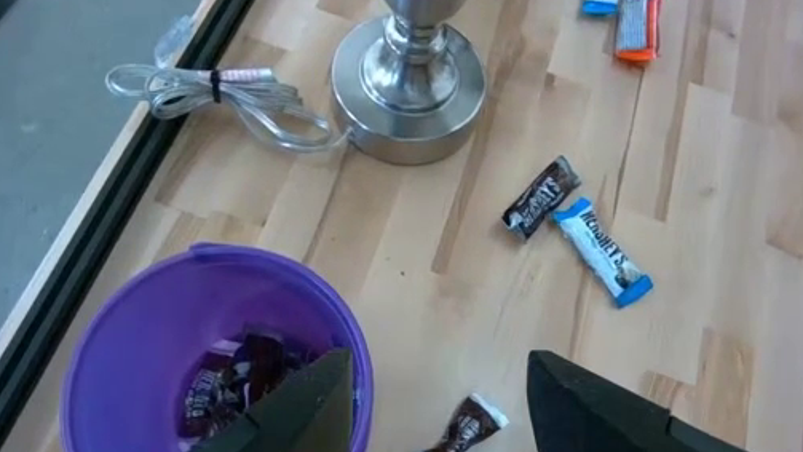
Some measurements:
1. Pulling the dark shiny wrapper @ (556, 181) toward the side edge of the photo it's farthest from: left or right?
Left
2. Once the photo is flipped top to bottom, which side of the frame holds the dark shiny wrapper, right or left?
Right
